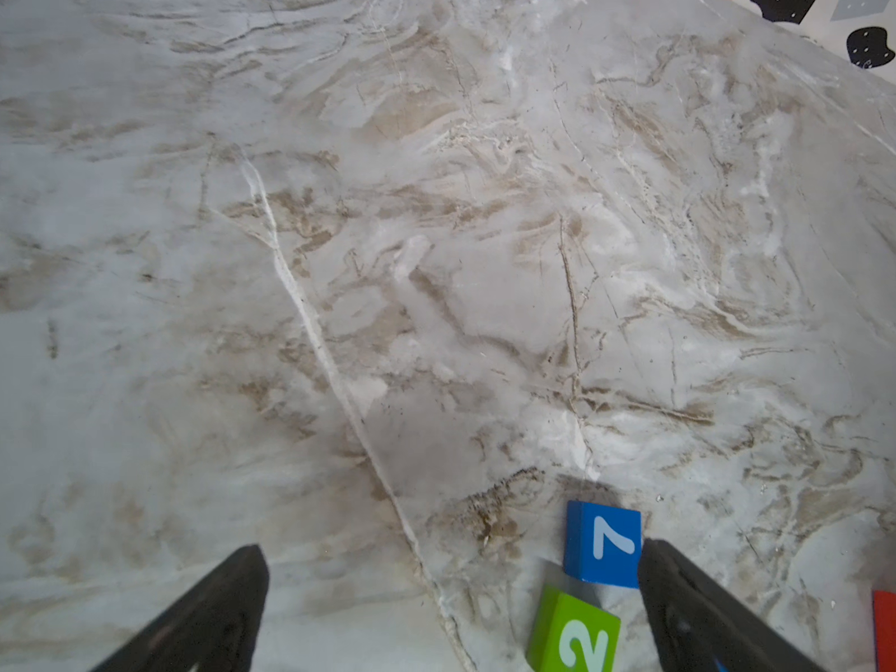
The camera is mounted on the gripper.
Sideways direction to move the gripper away from the green numbered cube at (x=575, y=631)?
1) left 2) right
Answer:
1
Which way in the frame, right or left, does the blue cube at (x=602, y=556) need to be nudged to align with the gripper?
1) right 2) left
Answer:
2
